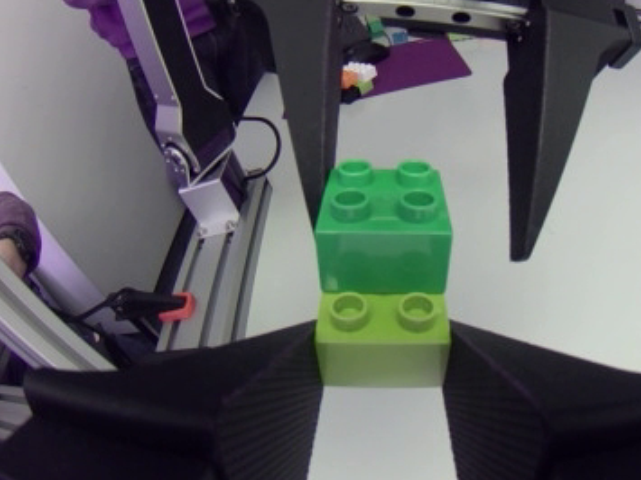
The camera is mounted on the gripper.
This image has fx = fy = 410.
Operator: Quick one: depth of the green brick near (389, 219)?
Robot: Approx. 4.1 inches
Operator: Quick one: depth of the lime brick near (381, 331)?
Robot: Approx. 3.8 inches
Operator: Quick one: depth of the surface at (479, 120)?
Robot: Approx. 20.8 inches
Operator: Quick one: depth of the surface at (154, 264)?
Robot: Approx. 64.9 inches
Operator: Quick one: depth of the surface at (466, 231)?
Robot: Approx. 15.6 inches
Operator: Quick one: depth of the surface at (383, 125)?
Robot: Approx. 23.5 inches
